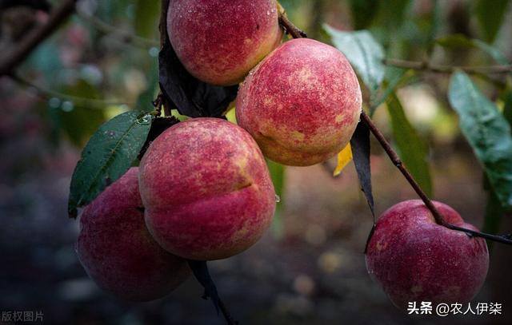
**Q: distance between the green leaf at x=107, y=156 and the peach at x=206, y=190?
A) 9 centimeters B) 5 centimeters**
B)

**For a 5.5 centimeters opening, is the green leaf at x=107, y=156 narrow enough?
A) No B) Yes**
B)

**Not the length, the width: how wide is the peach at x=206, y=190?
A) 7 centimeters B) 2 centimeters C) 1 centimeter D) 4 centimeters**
A)

